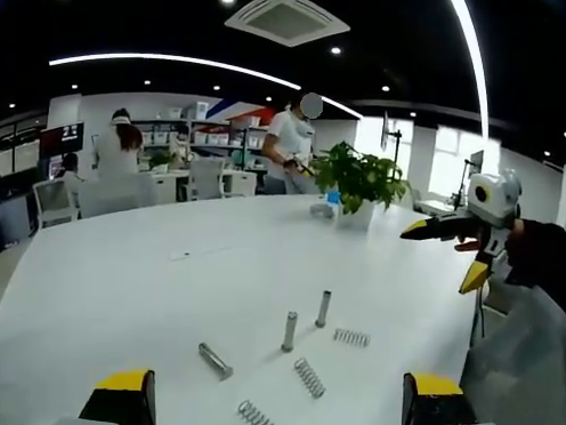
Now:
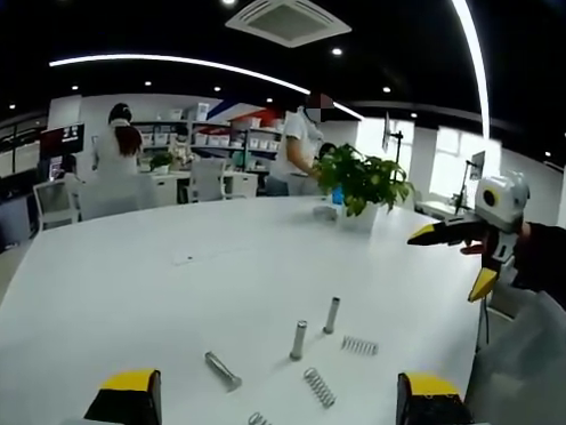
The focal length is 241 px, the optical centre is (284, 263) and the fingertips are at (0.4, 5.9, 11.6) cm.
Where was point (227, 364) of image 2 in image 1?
[220, 355]
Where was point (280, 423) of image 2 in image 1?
[269, 411]
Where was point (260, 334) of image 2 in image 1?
[253, 326]
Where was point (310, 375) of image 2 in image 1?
[301, 366]
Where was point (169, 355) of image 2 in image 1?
[164, 349]
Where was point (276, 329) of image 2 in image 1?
[269, 323]
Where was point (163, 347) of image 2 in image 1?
[159, 342]
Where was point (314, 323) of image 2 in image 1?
[305, 316]
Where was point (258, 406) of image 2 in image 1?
[248, 394]
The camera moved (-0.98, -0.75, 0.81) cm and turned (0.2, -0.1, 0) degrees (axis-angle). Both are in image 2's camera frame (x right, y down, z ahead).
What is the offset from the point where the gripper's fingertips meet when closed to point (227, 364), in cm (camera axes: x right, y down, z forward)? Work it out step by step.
In image 1: (220, 355)
Lens distortion: small
Without the rotation = (220, 355) rotated by (-0.2, 0.1, 0) degrees = (220, 356)
Shift in y = 356 - 364 = -8 px, too small to triangulate
Depth: about 27.2 cm
Right of the camera: about -7.0 cm
Down from the camera: about 12.4 cm
From the fingertips = (right, down, depth) - fingertips = (-7.0, 12.4, 27.2) - (0.4, 5.9, 11.6) = (-7.4, 6.5, 15.6) cm
Is that point where the fingertips would close? no
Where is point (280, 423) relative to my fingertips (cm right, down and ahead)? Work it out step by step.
In image 1: (269, 411)
Lens distortion: too large to triangulate
Depth: about 20.6 cm
Right of the camera: about -0.4 cm
Down from the camera: about 16.2 cm
From the fingertips = (right, down, depth) - fingertips = (-0.4, 16.2, 20.6) - (0.4, 5.9, 11.6) = (-0.8, 10.3, 9.0) cm
Is that point where the fingertips would close? no
